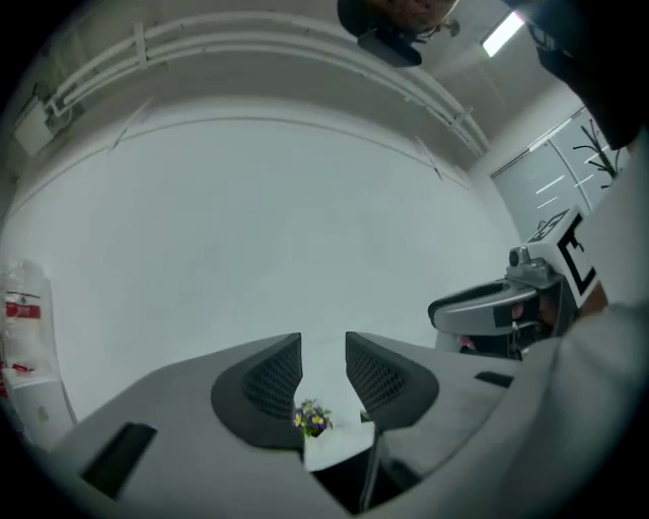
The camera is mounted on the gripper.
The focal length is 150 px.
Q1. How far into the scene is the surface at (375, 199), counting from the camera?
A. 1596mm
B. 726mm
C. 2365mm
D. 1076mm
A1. B

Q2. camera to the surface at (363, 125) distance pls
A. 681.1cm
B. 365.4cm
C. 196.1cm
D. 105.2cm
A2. D

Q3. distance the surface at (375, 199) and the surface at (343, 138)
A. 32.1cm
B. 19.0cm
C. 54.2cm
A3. C

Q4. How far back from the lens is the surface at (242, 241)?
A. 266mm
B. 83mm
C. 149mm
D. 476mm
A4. D

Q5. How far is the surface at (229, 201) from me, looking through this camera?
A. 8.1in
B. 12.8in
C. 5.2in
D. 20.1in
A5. D

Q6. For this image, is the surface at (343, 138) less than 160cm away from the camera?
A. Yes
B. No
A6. A

